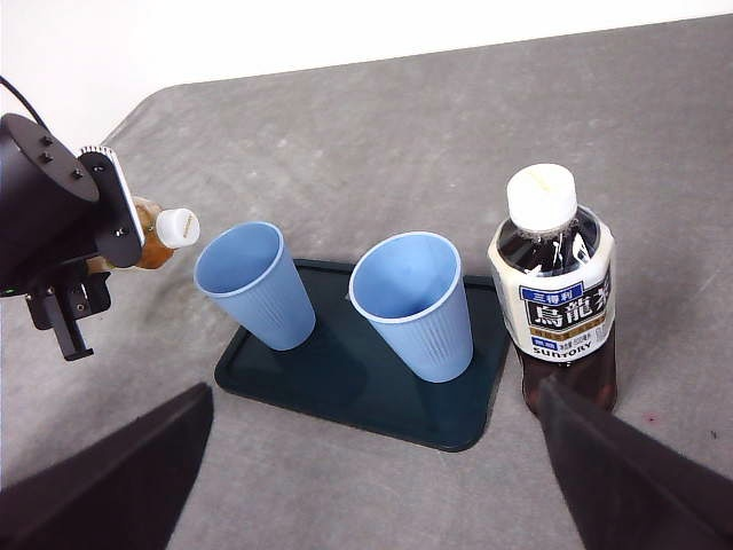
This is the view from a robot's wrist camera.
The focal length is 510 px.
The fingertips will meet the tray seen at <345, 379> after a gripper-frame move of 3 cm left, 18 cm down and 28 cm forward.
